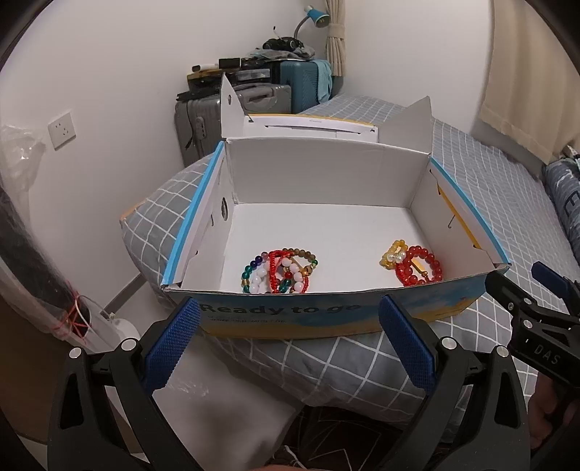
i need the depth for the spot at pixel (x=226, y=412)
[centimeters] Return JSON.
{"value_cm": 55.3}
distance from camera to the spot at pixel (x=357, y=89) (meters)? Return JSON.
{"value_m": 1.093}
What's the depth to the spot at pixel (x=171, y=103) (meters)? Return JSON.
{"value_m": 0.647}
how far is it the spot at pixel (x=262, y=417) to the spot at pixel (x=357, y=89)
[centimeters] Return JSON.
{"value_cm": 166.4}
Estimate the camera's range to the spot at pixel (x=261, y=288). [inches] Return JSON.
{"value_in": 10.4}
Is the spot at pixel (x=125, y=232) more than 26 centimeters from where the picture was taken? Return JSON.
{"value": true}
